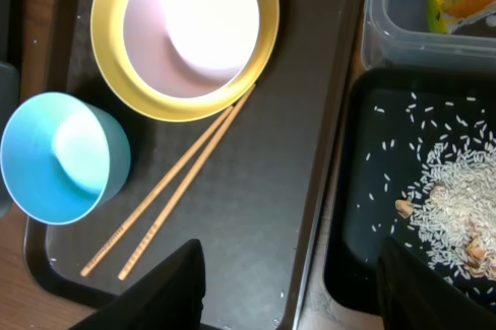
how wide would u say the light blue bowl is
4.6 inches.

Taking depth into account, what's the distance between the light blue bowl near [65, 146] and the yellow plate near [164, 108]?
5.1 inches.

